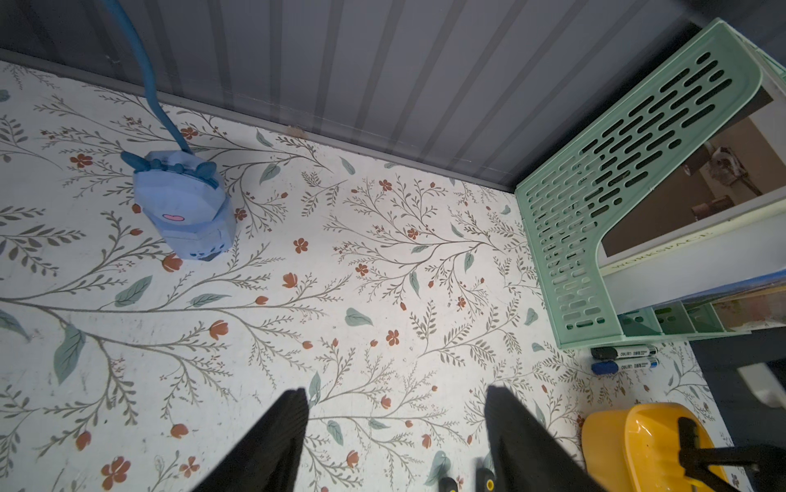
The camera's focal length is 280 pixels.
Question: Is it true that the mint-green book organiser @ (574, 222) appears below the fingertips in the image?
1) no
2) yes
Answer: 1

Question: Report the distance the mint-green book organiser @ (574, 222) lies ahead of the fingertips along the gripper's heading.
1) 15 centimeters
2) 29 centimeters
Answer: 2

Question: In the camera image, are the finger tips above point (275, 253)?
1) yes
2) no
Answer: 2

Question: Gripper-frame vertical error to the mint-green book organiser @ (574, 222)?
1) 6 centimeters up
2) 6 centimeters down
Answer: 2

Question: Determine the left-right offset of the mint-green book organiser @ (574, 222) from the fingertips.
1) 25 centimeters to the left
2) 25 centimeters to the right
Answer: 2

